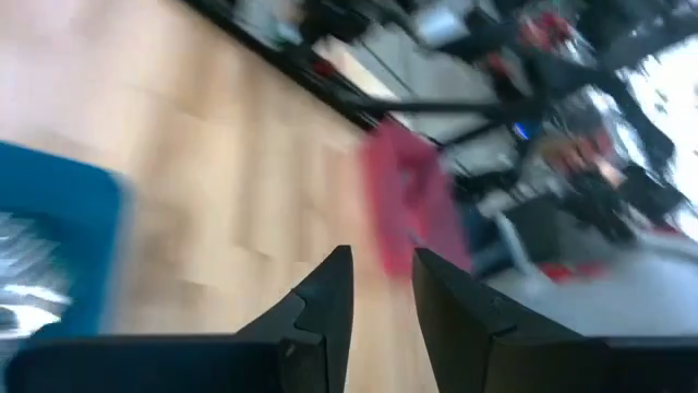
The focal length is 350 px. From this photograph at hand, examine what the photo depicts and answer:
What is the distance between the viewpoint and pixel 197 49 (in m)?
0.40

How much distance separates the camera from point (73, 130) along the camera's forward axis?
27.2 cm

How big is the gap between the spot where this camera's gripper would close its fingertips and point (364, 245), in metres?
0.42

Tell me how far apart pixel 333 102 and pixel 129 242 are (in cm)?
38.8

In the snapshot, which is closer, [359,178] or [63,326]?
[63,326]

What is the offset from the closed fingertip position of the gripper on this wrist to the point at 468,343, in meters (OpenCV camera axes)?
(0.012, 0.009, -0.042)

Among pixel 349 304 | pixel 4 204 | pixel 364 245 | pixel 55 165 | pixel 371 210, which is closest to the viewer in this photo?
pixel 349 304

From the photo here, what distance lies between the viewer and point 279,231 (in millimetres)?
402

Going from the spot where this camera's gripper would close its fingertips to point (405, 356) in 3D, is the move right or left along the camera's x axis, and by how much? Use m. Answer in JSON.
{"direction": "right", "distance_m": 0.066}

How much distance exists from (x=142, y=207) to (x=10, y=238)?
86 mm

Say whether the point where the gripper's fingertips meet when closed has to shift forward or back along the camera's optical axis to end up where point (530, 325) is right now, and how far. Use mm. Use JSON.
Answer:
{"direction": "back", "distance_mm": 49}

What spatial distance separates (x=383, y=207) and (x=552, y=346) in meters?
0.51

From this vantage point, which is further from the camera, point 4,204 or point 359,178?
point 359,178

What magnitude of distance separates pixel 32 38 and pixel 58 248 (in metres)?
0.17

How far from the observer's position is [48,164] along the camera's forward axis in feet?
0.66

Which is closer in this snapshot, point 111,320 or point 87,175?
point 87,175

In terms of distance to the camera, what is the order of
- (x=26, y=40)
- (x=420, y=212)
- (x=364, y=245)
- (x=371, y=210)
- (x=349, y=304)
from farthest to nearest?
(x=420, y=212) > (x=371, y=210) > (x=364, y=245) > (x=26, y=40) > (x=349, y=304)

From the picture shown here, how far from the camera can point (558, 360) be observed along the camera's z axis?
0.04m

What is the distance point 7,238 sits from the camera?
0.22 m

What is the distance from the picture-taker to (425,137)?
722 millimetres

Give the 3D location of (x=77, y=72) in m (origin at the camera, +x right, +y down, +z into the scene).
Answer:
(-0.228, -0.106, 0.290)

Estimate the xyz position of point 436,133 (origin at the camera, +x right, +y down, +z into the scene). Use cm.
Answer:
(17.2, -13.4, 71.6)

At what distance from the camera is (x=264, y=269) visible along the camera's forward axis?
36.8cm

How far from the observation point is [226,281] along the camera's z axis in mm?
330

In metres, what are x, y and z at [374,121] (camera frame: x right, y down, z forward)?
(0.040, -0.140, 0.632)

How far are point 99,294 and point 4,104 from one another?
158 mm

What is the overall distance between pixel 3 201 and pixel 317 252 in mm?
289
